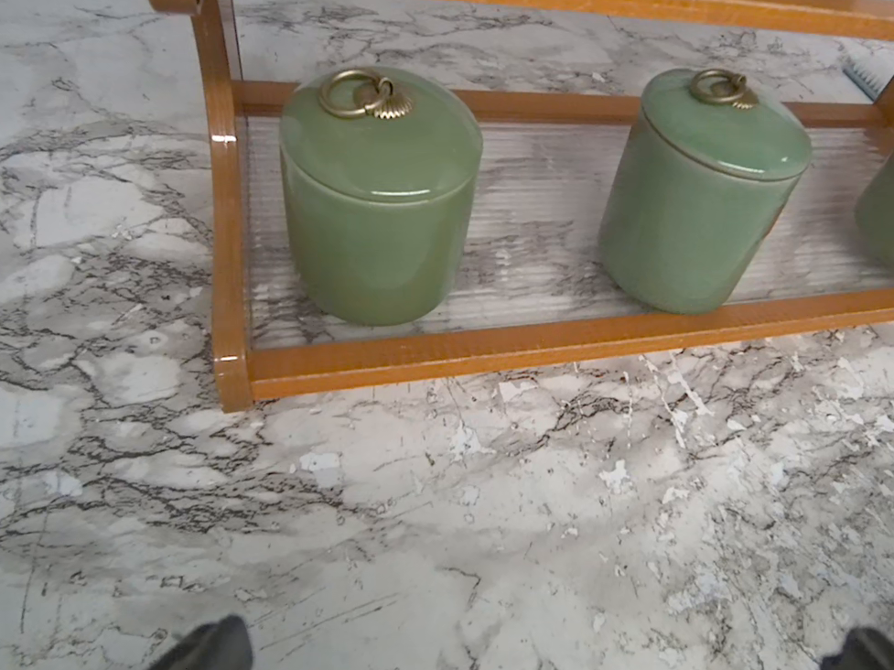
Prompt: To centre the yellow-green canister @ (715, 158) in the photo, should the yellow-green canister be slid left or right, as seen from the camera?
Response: Left

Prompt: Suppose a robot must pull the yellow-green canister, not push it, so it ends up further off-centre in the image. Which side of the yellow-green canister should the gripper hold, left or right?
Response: Right

